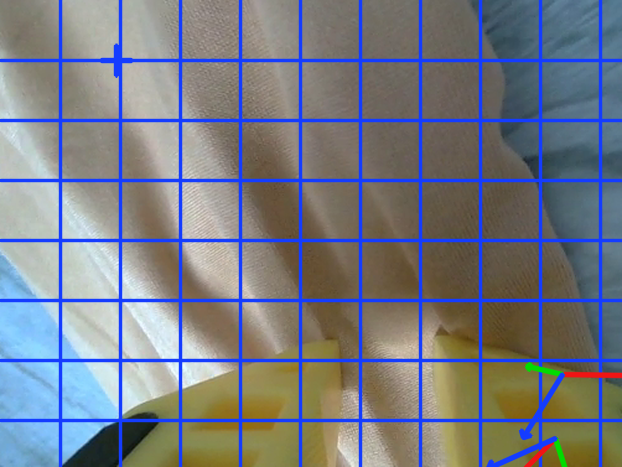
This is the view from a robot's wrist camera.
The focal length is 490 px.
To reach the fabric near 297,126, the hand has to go left.
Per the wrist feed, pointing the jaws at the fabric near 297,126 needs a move up.
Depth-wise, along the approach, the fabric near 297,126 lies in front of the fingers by one centimetre.
